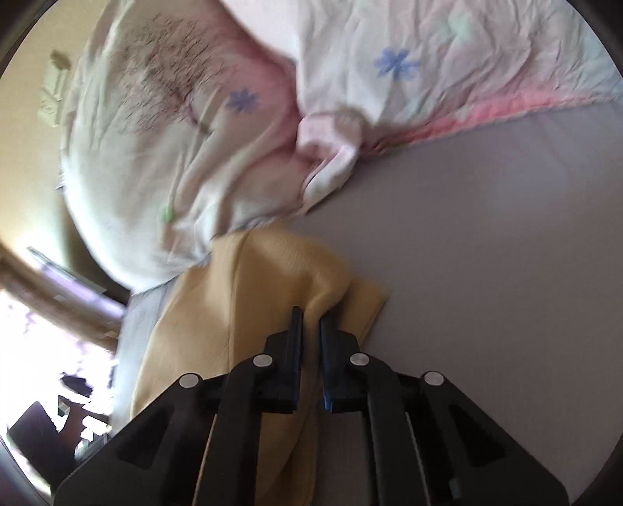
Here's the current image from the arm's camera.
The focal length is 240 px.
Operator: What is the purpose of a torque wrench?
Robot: A torque wrench is used to tighten a fastener to a specified torque.
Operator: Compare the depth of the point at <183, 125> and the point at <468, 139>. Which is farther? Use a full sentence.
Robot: Between the point at <183, 125> and the point at <468, 139>, the greater distance from the camera belongs to the point at <183, 125>.
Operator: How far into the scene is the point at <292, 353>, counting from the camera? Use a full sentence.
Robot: The estimated depth of the point at <292, 353> from the camera is 85 mm.
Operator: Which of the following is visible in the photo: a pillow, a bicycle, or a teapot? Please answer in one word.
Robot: Pillow
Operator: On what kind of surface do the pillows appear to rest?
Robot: The pillows appear to rest on a bed covered with a plain, smooth sheet.
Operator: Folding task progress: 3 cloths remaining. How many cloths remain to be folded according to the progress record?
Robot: 3 cloths
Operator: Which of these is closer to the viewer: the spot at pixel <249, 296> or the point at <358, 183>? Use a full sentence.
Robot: Of the spot at pixel <249, 296> and the point at <358, 183>, nearest the camera position is the spot at pixel <249, 296>.
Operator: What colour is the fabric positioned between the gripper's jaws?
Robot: The fabric between the jaws is tan.
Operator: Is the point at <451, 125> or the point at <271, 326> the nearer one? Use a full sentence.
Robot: Checking the point at <451, 125> against the point at <271, 326>, the one with less depth is the point at <271, 326>.
